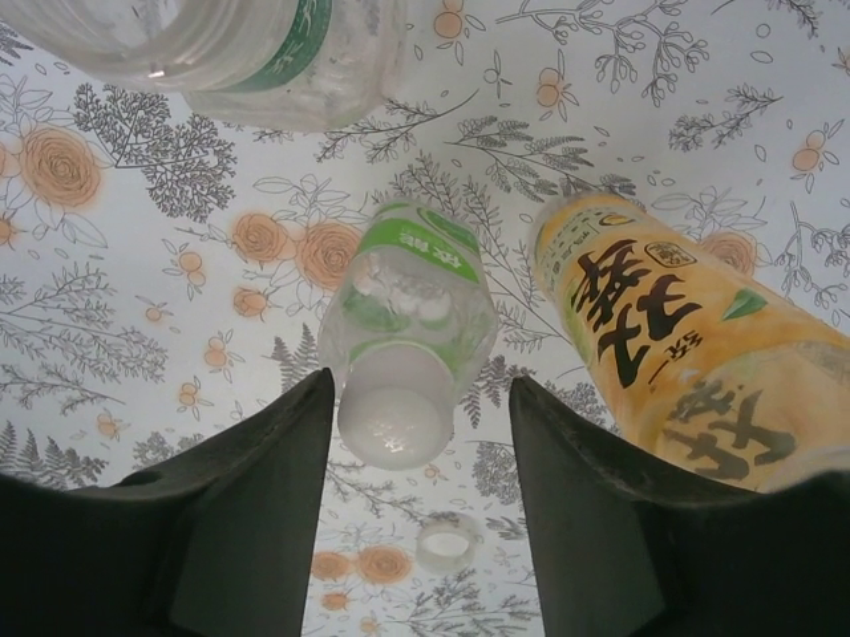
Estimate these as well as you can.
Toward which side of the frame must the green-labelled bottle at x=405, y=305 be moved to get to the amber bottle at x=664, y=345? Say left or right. right
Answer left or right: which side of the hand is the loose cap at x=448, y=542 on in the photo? right
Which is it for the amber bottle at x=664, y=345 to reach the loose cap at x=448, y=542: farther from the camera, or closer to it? farther
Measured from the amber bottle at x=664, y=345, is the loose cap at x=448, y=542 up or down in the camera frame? down
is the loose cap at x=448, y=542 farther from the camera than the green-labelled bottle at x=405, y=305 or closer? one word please farther
